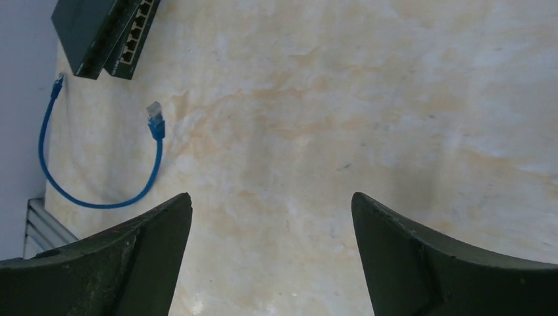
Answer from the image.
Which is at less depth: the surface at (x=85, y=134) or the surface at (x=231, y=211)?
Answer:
surface at (x=231, y=211)
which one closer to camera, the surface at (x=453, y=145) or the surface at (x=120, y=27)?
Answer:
surface at (x=453, y=145)
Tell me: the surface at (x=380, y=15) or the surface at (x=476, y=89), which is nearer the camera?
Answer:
surface at (x=476, y=89)
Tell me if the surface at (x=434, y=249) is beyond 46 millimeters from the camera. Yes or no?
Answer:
Yes
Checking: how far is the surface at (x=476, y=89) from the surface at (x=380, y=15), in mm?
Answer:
80
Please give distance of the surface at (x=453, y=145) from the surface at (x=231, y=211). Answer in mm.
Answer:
190
